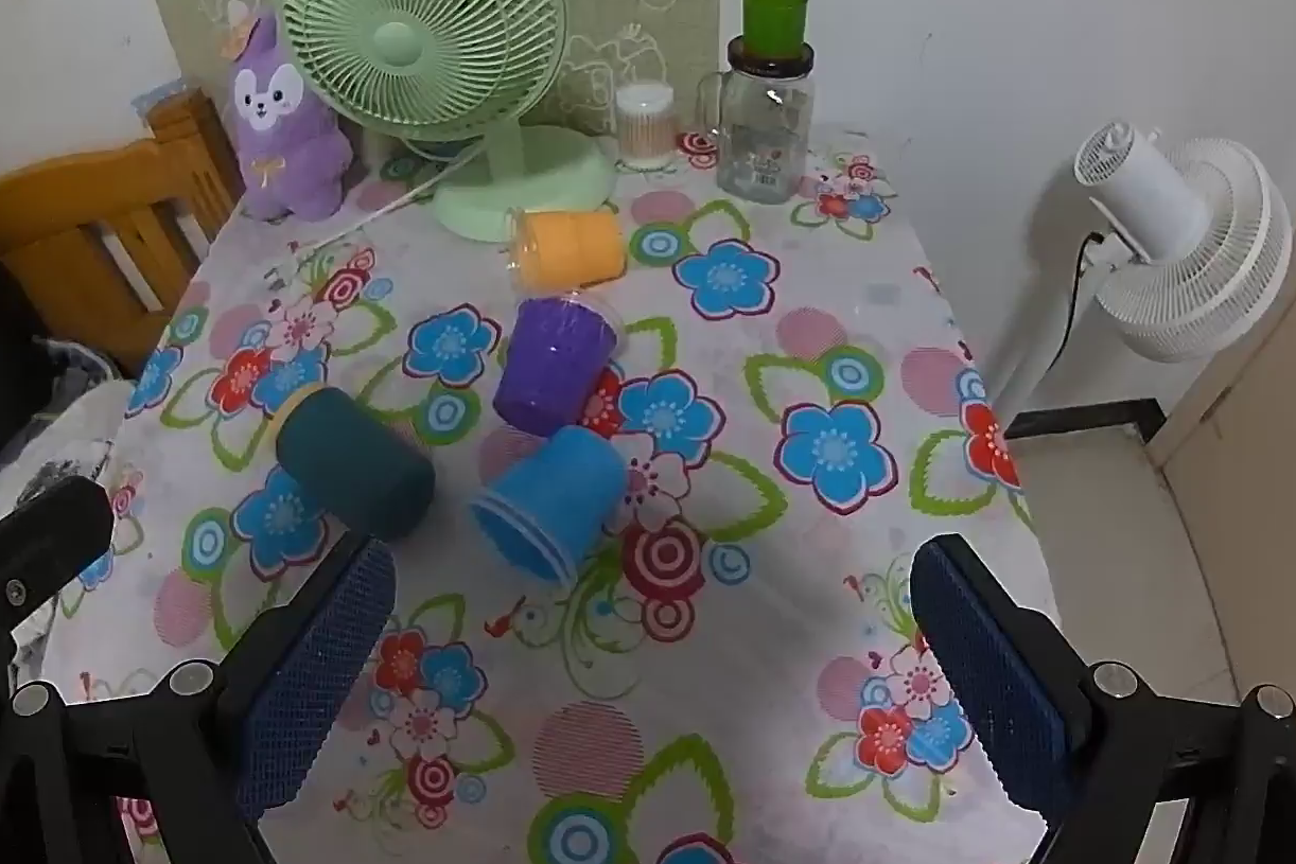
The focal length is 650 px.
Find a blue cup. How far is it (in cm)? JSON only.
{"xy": [547, 510], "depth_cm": 32.1}
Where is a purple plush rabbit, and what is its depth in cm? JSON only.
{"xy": [294, 151], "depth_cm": 55.0}
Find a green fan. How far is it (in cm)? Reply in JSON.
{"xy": [423, 7], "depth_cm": 35.6}
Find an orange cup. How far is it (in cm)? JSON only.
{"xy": [559, 251], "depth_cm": 46.3}
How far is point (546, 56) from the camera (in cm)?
41.8
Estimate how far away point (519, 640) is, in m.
0.337
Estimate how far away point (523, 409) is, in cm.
39.5
